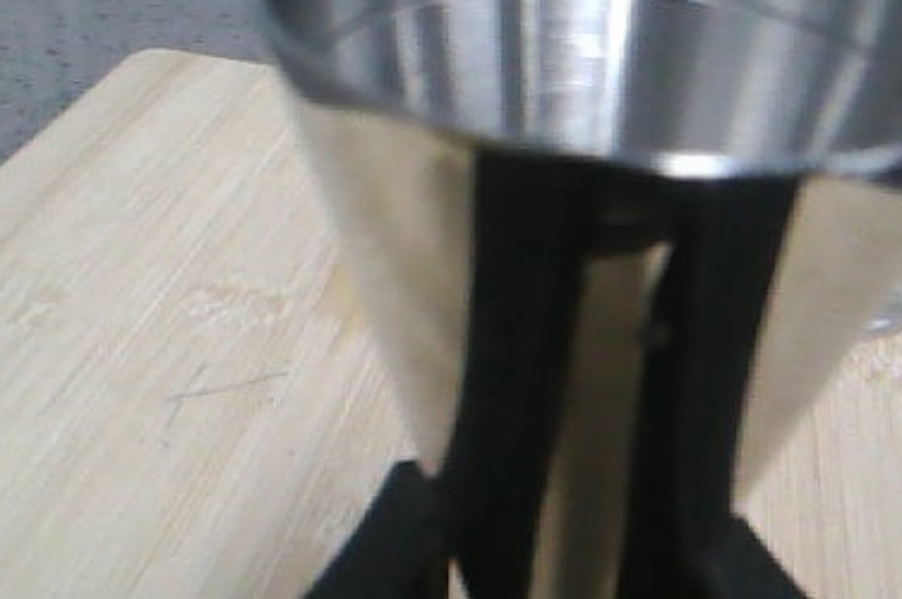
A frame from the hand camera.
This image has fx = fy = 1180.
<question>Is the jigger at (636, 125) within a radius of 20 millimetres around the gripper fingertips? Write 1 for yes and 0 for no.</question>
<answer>0</answer>
